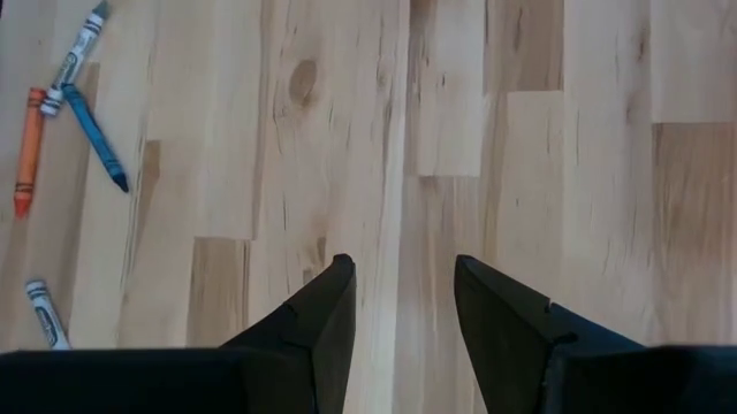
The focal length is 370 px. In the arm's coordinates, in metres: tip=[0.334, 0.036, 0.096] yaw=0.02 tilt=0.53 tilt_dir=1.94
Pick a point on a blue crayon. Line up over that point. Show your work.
Blue crayon: pixel (75, 99)
Spot straight below the gripper: (431, 264)
Gap right in the picture ≈ -0.244 m
Gap up in the picture ≈ 0.111 m
Picture right, in the arm's axes = (cos(yaw), sin(yaw)) = (cos(0.02), sin(0.02)) = (1.000, 0.020)
Picture up, in the arm's axes = (-sin(yaw), cos(yaw)) = (-0.020, 1.000)
Move = gap right × picture right + gap up × picture up = -0.244 × (1.000, 0.020) + 0.111 × (-0.020, 1.000) = (-0.246, 0.106) m
Goal = tip + move = (0.334, 0.036) + (-0.246, 0.106) = (0.088, 0.142) m
Length of the move = √((-0.246)² + 0.106²) = 0.268 m
Lined up before moving (within 0.02 m)? 0.268 ≥ 0.02, so no
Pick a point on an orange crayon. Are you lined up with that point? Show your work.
Orange crayon: pixel (35, 116)
Spot straight below the gripper: (431, 264)
Gap right in the picture ≈ -0.276 m
Gap up in the picture ≈ 0.101 m
Picture right, in the arm's axes = (cos(yaw), sin(yaw)) = (cos(0.02), sin(0.02)) = (1.000, 0.020)
Picture up, in the arm's axes = (-sin(yaw), cos(yaw)) = (-0.020, 1.000)
Move = gap right × picture right + gap up × picture up = -0.276 × (1.000, 0.020) + 0.101 × (-0.020, 1.000) = (-0.278, 0.095) m
Goal = tip + move = (0.334, 0.036) + (-0.278, 0.095) = (0.056, 0.131) m
Length of the move = √((-0.278)² + 0.095²) = 0.294 m
Lined up (within 0.02 m)? 0.294 ≥ 0.02, so no
